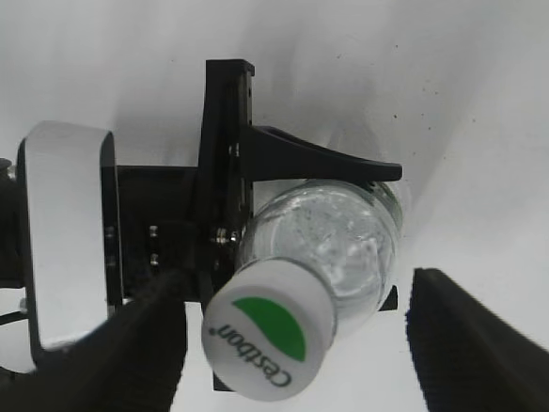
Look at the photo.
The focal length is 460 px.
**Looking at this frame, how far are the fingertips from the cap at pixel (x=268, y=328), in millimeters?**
I estimate 17 mm.

